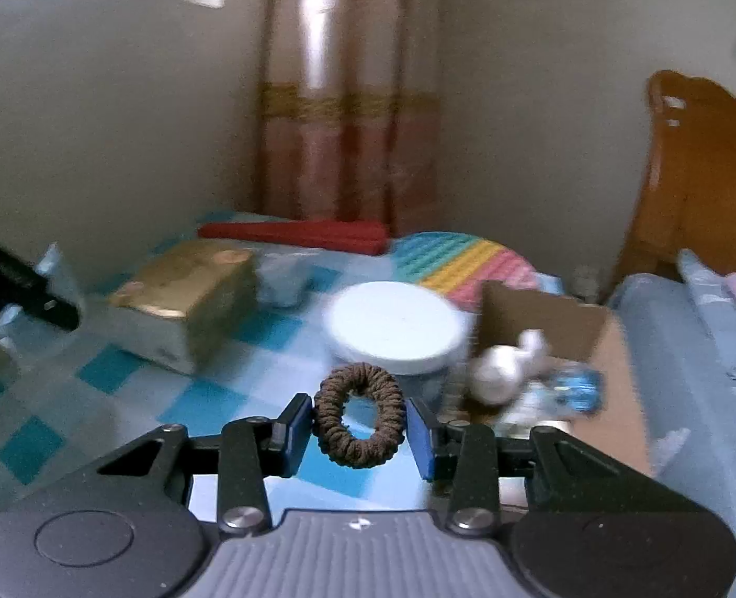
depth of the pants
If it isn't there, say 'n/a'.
n/a
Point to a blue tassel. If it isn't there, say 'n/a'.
n/a
